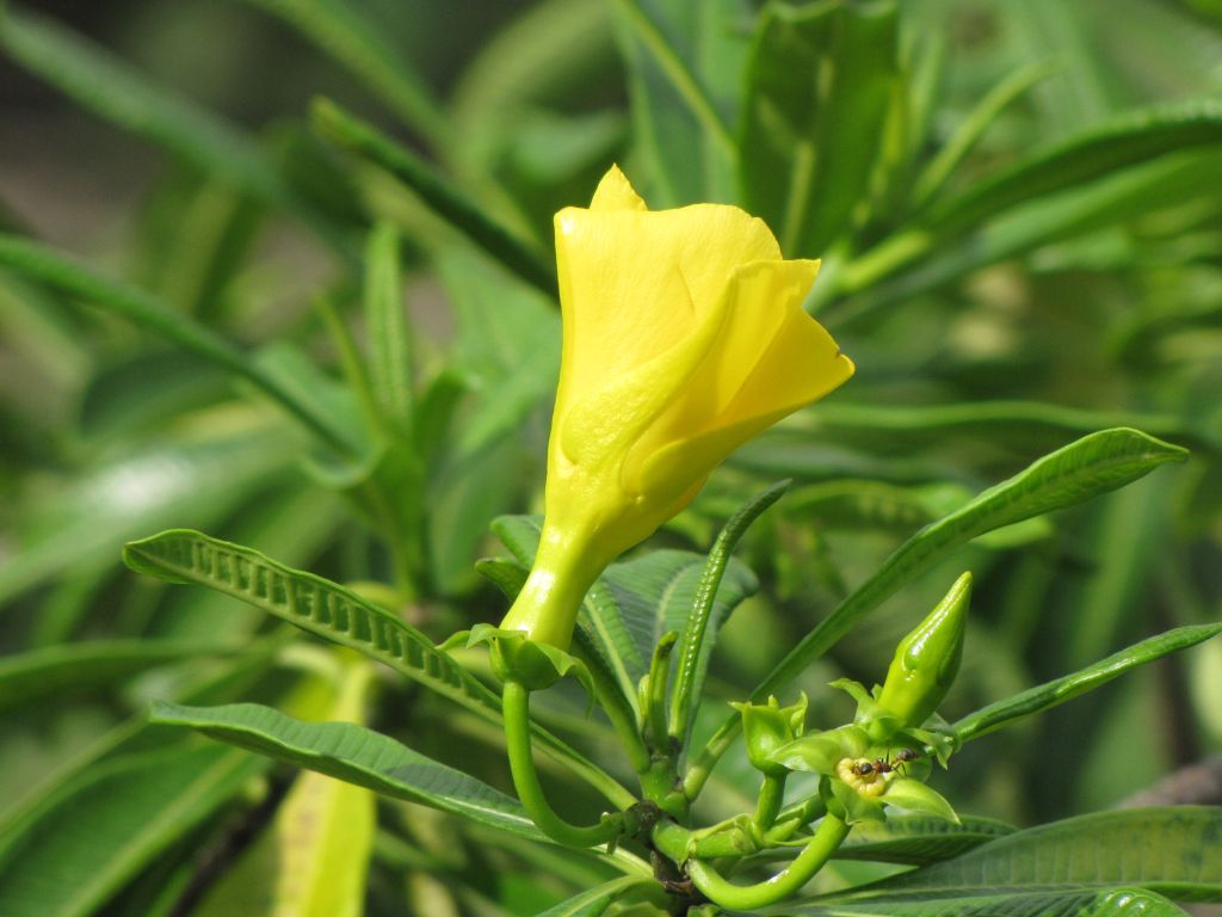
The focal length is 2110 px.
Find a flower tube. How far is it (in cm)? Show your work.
Position in the image: (659, 375)
Edges: (542, 640), (735, 207)
Span in pixels = √((735 − 542)² + (640 − 207)²) = 474 px
Real span ≈ 6.0 cm
Distance from the camera = focal length × real span ÷ span in pixels = 2110 × 6.0 ÷ 474 = 26.7 cm
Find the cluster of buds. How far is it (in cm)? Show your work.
Position in the image: (875, 727)
Edges: (765, 774), (970, 594)
Span in pixels = √((970 − 765)² + (774 − 594)²) = 273 px
Real span ≈ 3.3 cm
Distance from the camera = focal length × real span ÷ span in pixels = 2110 × 3.3 ÷ 273 = 25.5 cm
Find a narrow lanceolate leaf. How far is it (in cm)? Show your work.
Position in the image: (333, 621)
Edges: (128, 545), (629, 798)
Span in pixels = √((629 − 128)² + (798 − 545)²) = 561 px
Real span ≈ 7.4 cm
Distance from the camera = focal length × real span ÷ span in pixels = 2110 × 7.4 ÷ 561 = 27.8 cm
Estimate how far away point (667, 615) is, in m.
0.314
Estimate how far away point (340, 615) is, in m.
0.278
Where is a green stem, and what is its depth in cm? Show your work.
Position in the image: (531, 779)
Edges: (505, 682), (582, 847)
Span in pixels = √((582 − 505)² + (847 − 682)²) = 182 px
Real span ≈ 2.3 cm
Distance from the camera = focal length × real span ÷ span in pixels = 2110 × 2.3 ÷ 182 = 26.7 cm
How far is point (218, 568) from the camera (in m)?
0.274
